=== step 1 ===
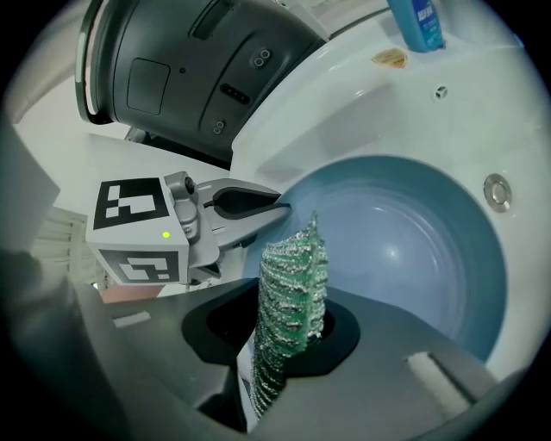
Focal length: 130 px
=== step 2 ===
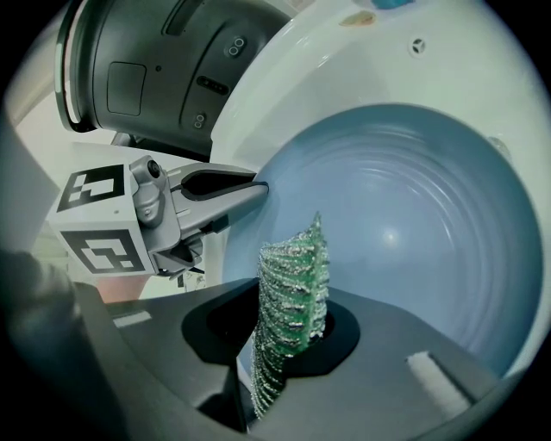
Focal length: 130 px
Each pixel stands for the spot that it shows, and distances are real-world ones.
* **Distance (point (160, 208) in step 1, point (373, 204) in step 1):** 17.3cm
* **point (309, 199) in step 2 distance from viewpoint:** 12.3cm
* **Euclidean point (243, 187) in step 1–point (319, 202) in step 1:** 9.6cm
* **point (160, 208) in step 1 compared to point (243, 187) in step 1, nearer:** point (160, 208) in step 1
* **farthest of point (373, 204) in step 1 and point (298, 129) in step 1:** point (298, 129) in step 1
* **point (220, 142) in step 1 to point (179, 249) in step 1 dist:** 45.2cm
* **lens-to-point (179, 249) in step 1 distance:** 6.7cm
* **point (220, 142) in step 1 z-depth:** 39.0cm
